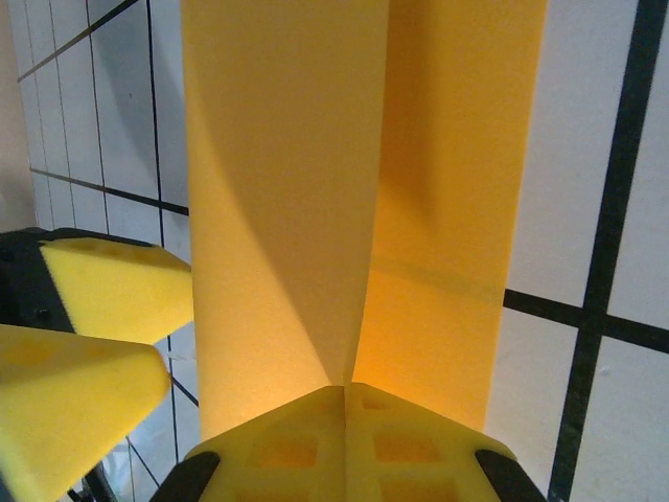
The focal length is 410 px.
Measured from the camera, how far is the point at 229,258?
0.113 m

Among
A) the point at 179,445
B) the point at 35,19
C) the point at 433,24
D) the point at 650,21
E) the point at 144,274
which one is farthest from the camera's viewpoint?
the point at 35,19

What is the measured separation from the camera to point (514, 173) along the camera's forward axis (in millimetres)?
80

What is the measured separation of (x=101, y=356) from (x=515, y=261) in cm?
9.8

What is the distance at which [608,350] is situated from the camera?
0.239ft

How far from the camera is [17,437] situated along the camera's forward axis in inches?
3.43

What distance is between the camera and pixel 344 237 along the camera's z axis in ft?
0.326

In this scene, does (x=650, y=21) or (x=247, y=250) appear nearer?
(x=650, y=21)

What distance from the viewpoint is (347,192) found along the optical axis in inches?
3.77

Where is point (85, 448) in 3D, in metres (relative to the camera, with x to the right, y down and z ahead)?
(-0.059, 0.046, 0.097)

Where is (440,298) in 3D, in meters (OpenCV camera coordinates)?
(0.025, 0.010, 0.097)

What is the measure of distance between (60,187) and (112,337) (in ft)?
0.990

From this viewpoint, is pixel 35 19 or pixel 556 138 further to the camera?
pixel 35 19

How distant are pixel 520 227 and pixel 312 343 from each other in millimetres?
56

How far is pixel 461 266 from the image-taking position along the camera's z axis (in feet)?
0.301

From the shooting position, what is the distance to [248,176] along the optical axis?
0.336 feet

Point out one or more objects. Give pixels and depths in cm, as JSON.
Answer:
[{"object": "paper", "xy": [282, 209], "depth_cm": 10.1}]

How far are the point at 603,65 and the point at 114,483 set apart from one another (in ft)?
1.604
